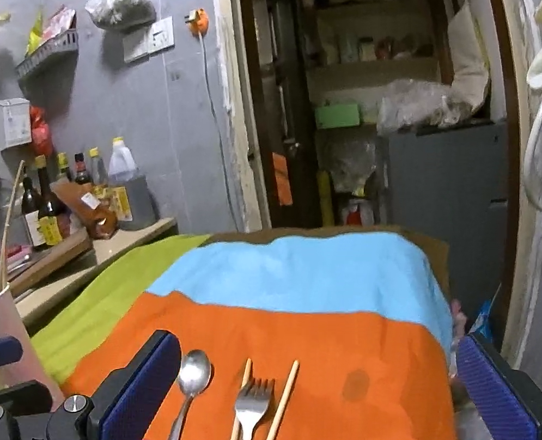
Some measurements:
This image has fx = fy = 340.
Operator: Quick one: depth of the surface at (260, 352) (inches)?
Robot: Its depth is about 12 in.
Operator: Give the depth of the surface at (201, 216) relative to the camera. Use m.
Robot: Somewhere near 0.89 m.
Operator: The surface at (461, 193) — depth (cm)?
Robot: It's 101 cm away.
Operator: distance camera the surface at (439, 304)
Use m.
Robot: That's 0.34 m.
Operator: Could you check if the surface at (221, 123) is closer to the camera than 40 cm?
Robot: no
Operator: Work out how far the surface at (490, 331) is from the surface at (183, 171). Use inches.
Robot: Approximately 43 in.
